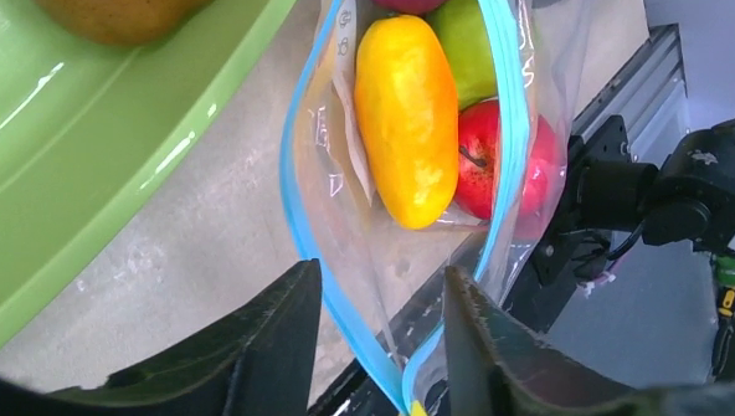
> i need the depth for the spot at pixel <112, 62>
It's 21.9 cm away.
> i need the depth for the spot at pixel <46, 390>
It's 23.6 cm away.
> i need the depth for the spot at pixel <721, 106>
It's 64.0 cm away.
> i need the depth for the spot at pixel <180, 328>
It's 26.3 cm away.
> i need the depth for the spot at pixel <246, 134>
It's 27.4 cm away.
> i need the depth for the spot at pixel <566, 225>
It's 46.2 cm away.
